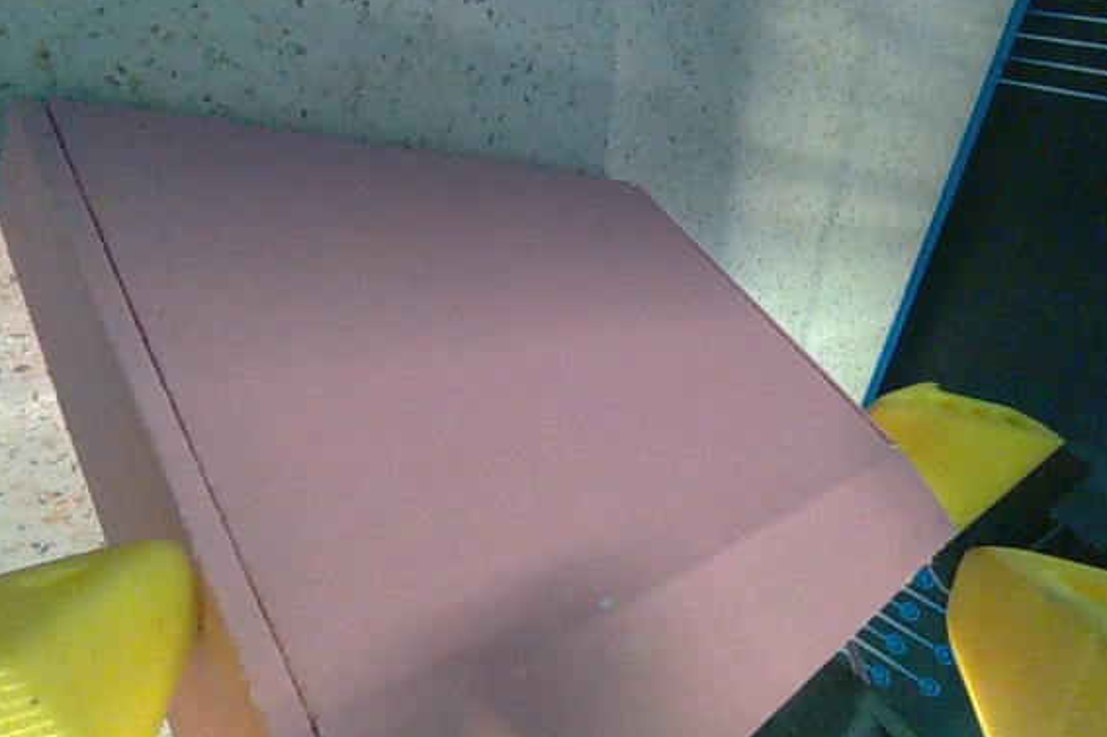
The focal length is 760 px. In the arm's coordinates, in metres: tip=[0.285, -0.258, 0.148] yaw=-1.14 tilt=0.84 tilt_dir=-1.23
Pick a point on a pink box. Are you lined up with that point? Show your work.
Pink box: at (476, 446)
Spot straight below the gripper: (349, 419)
Gap right in the image ~ 0.018 m
Gap up in the image ~ -0.013 m
Image right, in the arm's axes = (cos(yaw), sin(yaw)) = (cos(-1.14), sin(-1.14)) = (0.418, -0.909)
Image up, in the arm's axes = (-sin(yaw), cos(yaw)) = (0.909, 0.418)
Move = gap right * image right + gap up * image up = 0.018 * (0.418, -0.909) + (-0.013) * (0.909, 0.418) = (-0.004, -0.022) m
New position = tip + move = (0.285, -0.258) + (-0.004, -0.022) = (0.281, -0.280) m
Length of the move = sqrt((-0.004)**2 + (-0.022)**2) = 0.022 m
Lined up (within 0.02 m)? 0.022 >= 0.02, so no
